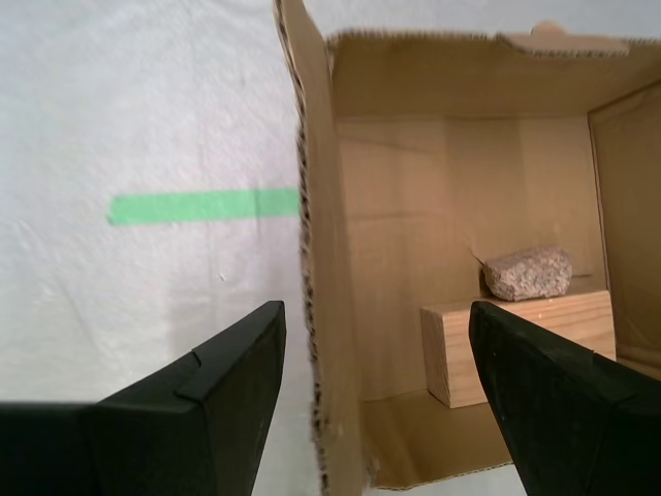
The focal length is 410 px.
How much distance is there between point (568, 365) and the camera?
69 millimetres

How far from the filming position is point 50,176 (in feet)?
0.84

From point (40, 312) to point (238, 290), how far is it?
0.12m

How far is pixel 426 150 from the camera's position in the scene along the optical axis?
0.30 m

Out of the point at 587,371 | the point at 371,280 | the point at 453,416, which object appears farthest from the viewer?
the point at 371,280

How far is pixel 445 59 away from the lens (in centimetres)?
21.2

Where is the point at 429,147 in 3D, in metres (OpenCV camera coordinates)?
(0.067, -0.079, 0.297)

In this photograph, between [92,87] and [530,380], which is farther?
[92,87]

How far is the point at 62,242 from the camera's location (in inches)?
10.07

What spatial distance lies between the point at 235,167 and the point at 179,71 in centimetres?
7.6

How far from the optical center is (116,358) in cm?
25.6

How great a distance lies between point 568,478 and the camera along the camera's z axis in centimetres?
6.8

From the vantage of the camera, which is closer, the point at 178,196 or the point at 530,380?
the point at 530,380

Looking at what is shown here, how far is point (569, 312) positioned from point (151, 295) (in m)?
0.27

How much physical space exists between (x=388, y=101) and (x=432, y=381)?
18.9 cm

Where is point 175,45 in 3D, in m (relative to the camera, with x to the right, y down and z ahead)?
(-0.111, -0.143, 0.277)

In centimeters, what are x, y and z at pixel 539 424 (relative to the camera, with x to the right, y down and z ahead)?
(3.7, 3.1, 7.5)

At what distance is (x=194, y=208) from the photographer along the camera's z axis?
0.890ft

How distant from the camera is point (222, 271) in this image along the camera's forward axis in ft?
0.89

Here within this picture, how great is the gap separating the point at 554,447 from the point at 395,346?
213 millimetres

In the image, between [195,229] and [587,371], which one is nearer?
[587,371]

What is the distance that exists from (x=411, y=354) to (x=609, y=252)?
0.18m

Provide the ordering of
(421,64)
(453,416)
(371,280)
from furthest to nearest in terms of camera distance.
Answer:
(371,280), (453,416), (421,64)
